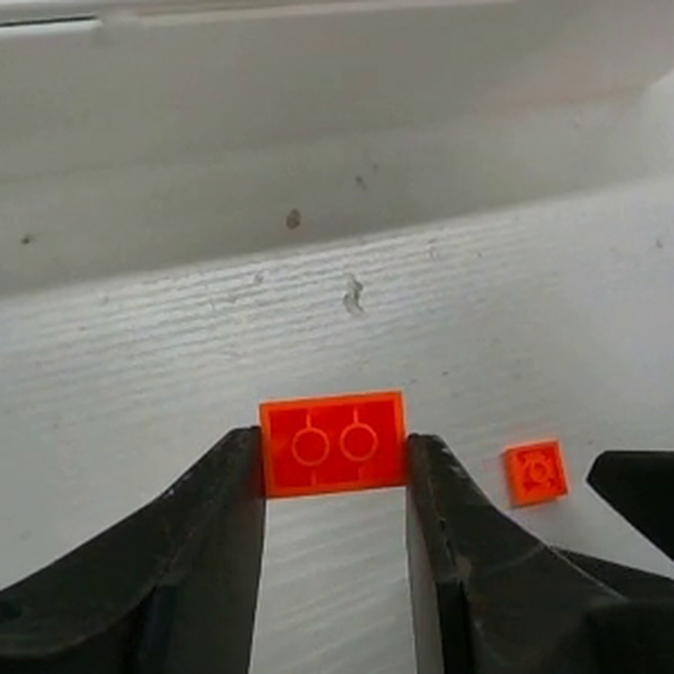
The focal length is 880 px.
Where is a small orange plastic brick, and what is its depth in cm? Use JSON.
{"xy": [325, 445], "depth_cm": 14.4}
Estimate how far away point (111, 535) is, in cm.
9.8
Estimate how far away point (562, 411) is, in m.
0.264
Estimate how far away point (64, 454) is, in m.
0.213
